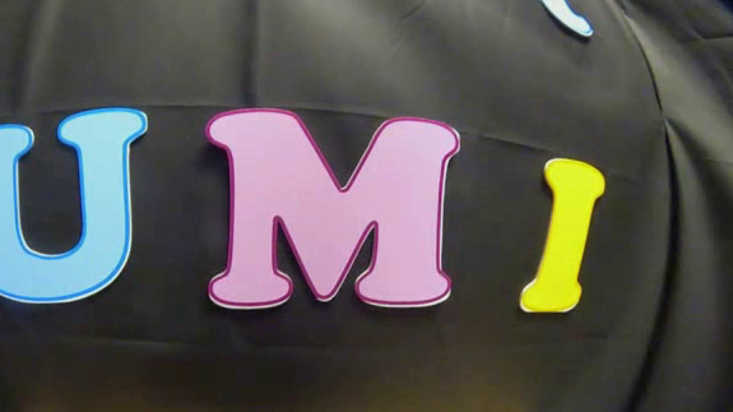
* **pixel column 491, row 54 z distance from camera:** 62.8cm
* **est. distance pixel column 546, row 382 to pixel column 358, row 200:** 54.8cm
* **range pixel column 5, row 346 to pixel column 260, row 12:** 73.6cm
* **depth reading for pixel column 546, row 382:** 69.3cm
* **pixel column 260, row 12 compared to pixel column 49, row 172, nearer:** pixel column 49, row 172
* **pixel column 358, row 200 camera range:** 56.5cm
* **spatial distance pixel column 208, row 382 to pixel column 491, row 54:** 76.2cm
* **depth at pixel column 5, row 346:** 42.6cm
